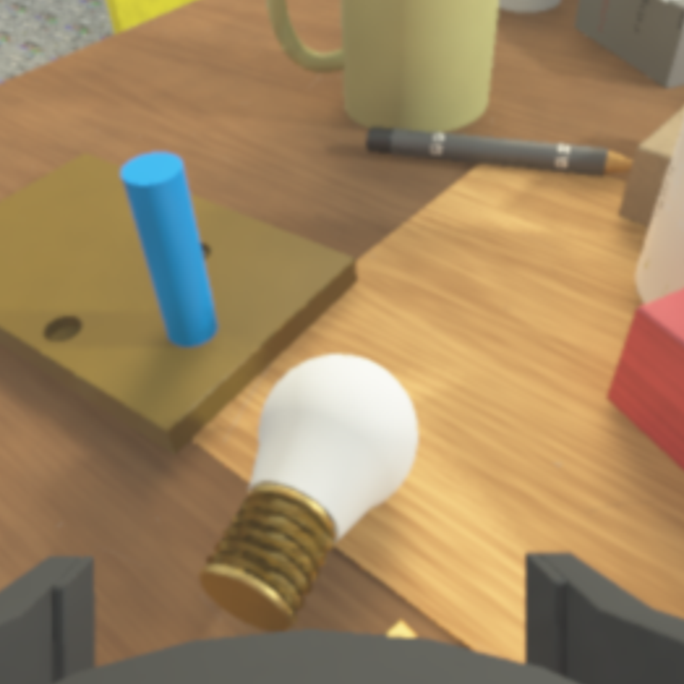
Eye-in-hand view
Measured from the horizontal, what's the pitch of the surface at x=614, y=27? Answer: 90°
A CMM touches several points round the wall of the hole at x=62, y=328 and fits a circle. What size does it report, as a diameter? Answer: 1.4 cm
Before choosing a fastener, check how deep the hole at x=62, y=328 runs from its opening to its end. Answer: 0.5 cm
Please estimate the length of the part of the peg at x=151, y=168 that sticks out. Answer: 6.4 cm
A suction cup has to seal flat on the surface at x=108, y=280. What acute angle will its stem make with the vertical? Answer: 0°
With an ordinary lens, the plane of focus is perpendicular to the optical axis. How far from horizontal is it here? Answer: 46°
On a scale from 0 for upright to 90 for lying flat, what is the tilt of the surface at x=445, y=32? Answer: 0°
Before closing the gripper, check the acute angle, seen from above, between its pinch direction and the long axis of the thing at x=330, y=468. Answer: 64°
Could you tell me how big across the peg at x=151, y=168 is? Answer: 1.8 cm
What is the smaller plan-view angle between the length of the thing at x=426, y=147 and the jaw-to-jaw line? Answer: 19°
